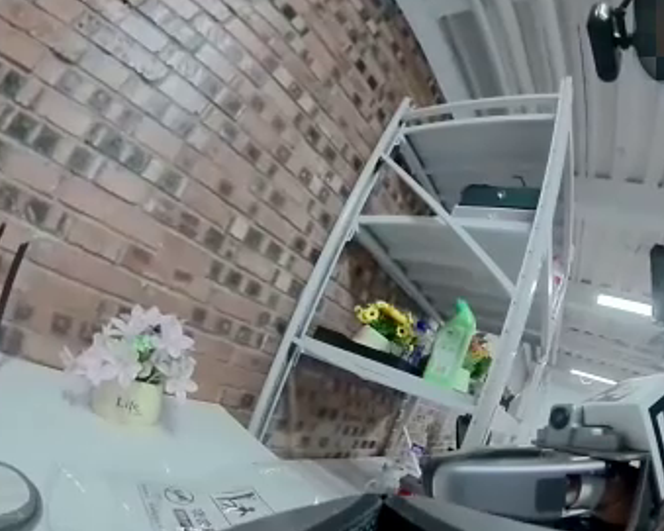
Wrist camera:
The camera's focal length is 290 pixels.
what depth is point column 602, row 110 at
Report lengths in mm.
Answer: 1395mm
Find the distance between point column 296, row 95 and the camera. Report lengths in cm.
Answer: 86.2cm
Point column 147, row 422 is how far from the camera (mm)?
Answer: 440mm
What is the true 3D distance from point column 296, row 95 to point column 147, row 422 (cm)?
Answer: 89.8cm
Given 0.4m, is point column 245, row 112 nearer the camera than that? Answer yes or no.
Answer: No
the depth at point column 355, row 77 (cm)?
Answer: 100.9cm
